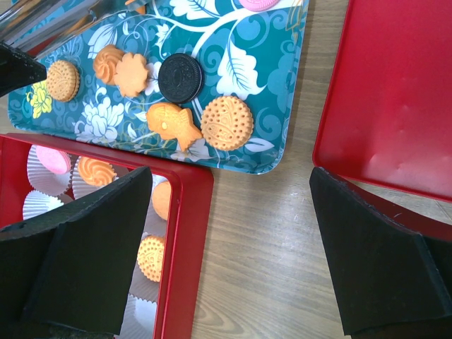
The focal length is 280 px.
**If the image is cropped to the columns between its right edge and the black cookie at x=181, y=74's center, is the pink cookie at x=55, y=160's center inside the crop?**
No

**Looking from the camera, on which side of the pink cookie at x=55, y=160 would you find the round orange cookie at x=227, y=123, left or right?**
Right

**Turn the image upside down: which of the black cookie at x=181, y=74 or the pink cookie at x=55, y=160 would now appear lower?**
The black cookie

